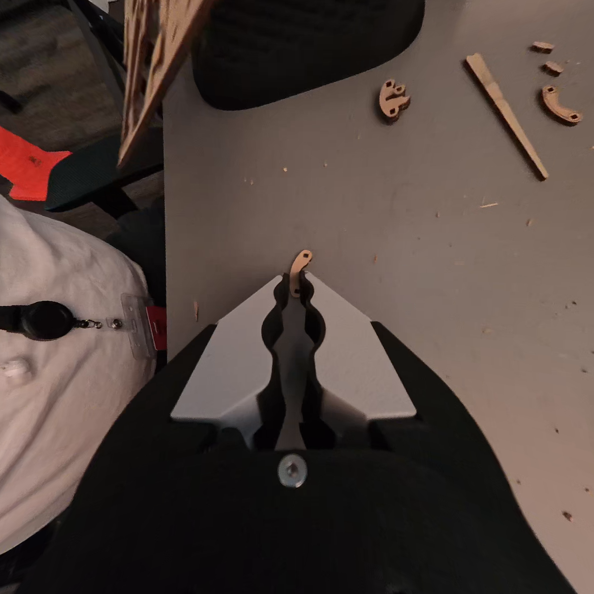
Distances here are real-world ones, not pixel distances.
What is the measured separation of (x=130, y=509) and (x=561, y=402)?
168 mm

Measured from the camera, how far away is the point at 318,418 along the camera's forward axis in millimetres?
133

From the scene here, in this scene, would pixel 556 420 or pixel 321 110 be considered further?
pixel 321 110

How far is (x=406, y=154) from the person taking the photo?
0.164 meters

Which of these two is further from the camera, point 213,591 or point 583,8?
point 583,8

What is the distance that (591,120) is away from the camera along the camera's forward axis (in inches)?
5.74

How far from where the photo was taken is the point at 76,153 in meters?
0.403

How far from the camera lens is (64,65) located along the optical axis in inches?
62.52

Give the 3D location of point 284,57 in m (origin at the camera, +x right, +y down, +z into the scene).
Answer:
(-0.009, -0.176, 0.183)

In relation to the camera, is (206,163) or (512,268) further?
(206,163)

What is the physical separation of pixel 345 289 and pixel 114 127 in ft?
6.004

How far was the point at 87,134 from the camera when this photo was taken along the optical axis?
1.378 m

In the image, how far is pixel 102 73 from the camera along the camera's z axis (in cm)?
112.6

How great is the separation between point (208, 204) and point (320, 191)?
8.3 cm

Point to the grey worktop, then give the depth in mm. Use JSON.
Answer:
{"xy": [353, 208], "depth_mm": 161}

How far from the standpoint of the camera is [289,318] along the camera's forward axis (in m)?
0.151

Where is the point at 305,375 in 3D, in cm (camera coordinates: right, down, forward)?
(0.5, 4.4, 14.1)

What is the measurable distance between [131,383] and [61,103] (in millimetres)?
2155
